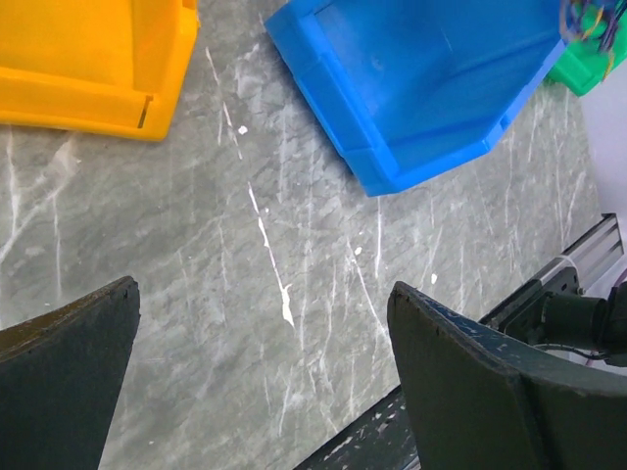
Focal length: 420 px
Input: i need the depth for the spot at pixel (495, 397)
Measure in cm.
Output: Approximately 7.7 cm
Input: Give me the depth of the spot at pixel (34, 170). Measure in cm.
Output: Approximately 22.3 cm
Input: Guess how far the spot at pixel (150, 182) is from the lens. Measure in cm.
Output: Approximately 26.2 cm
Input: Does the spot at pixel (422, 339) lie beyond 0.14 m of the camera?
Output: No
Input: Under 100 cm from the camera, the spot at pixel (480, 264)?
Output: Yes
